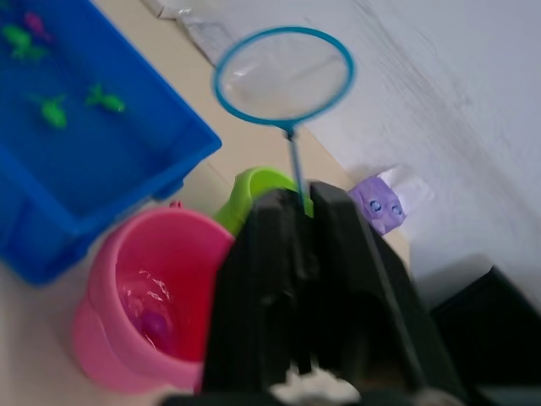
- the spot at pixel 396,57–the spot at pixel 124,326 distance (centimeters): 71.6
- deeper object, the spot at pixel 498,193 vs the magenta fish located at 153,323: spot at pixel 498,193
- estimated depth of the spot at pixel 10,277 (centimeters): 22.3
